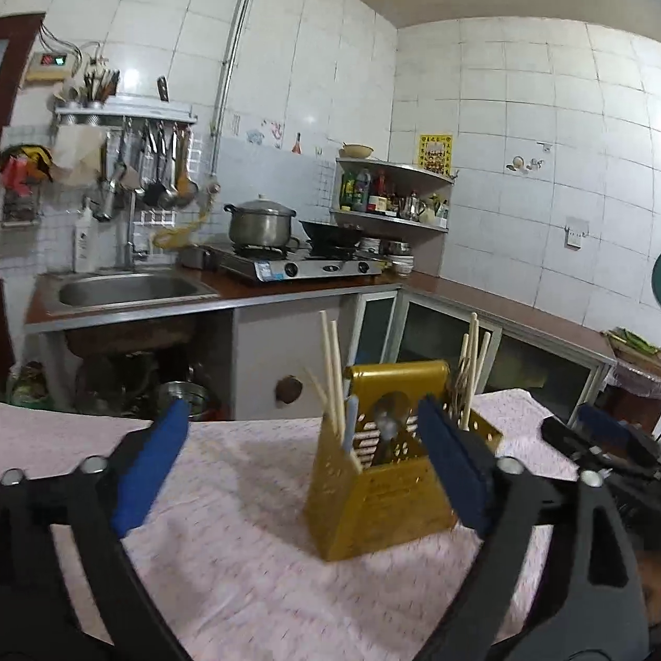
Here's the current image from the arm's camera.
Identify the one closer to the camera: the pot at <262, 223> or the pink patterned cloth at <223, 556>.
the pink patterned cloth
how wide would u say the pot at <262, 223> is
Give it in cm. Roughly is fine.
approximately 23 cm
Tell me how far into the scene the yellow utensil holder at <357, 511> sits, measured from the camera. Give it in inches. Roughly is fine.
approximately 8 in
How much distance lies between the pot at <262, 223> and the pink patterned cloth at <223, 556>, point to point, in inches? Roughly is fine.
approximately 42 in
